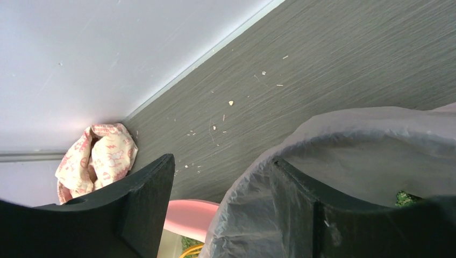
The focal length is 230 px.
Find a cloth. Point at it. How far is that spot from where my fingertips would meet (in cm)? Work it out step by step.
Where the fingertips would meet: pixel (220, 160), depth ≈ 14.9 cm
Cloth: pixel (99, 158), depth ≈ 64.2 cm
Ahead = object depth − fingertip depth = 64.2 − 14.9 = 49.3 cm
Right of the fingertips ≈ -34.7 cm
Down from the fingertips ≈ 5.7 cm
Distance = √(ahead² + right² + down²) = √(49.3² + (-34.7)² + 5.7²) = 60.6 cm
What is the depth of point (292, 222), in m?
0.100
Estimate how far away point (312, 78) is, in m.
0.397
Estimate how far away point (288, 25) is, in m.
0.426
